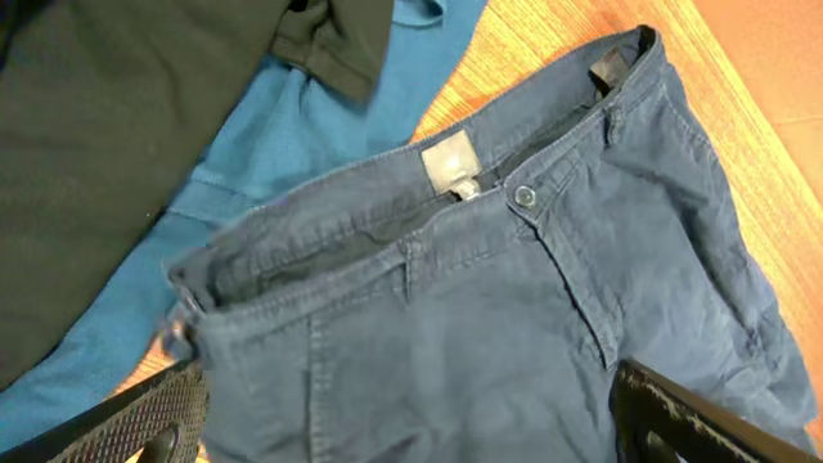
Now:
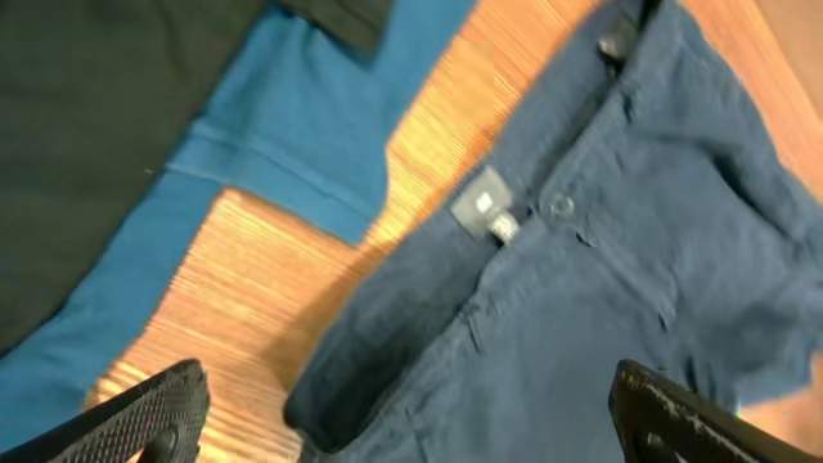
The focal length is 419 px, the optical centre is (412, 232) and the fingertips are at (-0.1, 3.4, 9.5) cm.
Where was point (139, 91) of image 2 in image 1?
[142, 139]
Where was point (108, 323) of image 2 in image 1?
[101, 363]
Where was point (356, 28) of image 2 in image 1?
[351, 80]
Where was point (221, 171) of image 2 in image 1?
[217, 212]
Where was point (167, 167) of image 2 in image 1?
[167, 210]
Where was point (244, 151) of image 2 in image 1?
[239, 194]
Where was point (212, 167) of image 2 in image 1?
[209, 209]
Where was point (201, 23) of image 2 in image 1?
[203, 75]
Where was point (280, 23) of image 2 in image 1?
[279, 74]
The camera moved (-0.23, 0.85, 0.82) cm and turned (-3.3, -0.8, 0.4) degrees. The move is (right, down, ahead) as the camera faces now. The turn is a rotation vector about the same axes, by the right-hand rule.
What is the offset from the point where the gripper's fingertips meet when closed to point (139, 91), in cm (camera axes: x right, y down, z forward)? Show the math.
In image 1: (142, 139)
Lens distortion: small
Without the rotation = (142, 139) rotated by (3.3, 0.8, -0.4) degrees = (146, 116)
Shift in y = 116 - 91 = 25 px
Pixels from centre = 116 - 232 = -116 px
Depth = (focal length · move down - pixels from centre · move ahead) / shift = (419 · 0.85 - (-116) · 0.82) / 25 = (356.15 - (-95.12)) / 25 = 451.27 / 25 = 18.1 cm
Right of the camera ≈ -12.0 cm
Down from the camera ≈ -6.1 cm
Offset = (right, down, depth) - fingertips = (-12.0, -6.1, 18.1) - (-0.1, 3.4, 9.5) = (-11.9, -9.5, 8.6) cm
Is that point where the fingertips would close? no
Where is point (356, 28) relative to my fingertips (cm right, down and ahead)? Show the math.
In image 1: (351, 80)
Lens distortion: small
Without the rotation = (351, 80) rotated by (3.3, 0.8, -0.4) degrees = (354, 53)
Shift in y = 53 - 28 = 25 px
Pixels from centre = 53 - 232 = -179 px
Depth = (focal length · move down - pixels from centre · move ahead) / shift = (419 · 0.85 - (-179) · 0.82) / 25 = (356.15 - (-146.78)) / 25 = 502.93 / 25 = 20.1 cm
Right of the camera = (x - centre x) · depth / focal length = (356 - 412) · 20.1 / 419 = -2.7 cm
Down from the camera = (y - centre y) · depth / focal length = (28 - 232) · 20.1 / 419 = -9.8 cm
Offset = (right, down, depth) - fingertips = (-2.7, -9.8, 20.1) - (-0.1, 3.4, 9.5) = (-2.6, -13.2, 10.6) cm
Is that point where the fingertips would close? no
